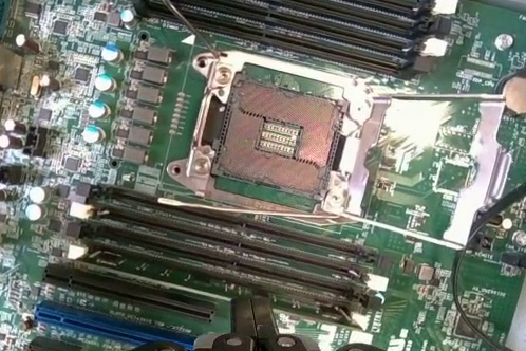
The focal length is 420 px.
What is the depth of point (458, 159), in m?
0.212
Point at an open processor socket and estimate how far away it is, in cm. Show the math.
Position in the image: (273, 136)
Endpoints: (329, 216), (355, 76)
Size in pixels = √((355 − 329)² + (216 − 76)²) = 142 px
Actual size ≈ 7.2 cm
Distance from the camera = focal length × actual size / size in pixels = 420 × 7.2 / 142 = 21.3 cm
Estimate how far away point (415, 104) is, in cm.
21.0
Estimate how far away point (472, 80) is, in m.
0.209
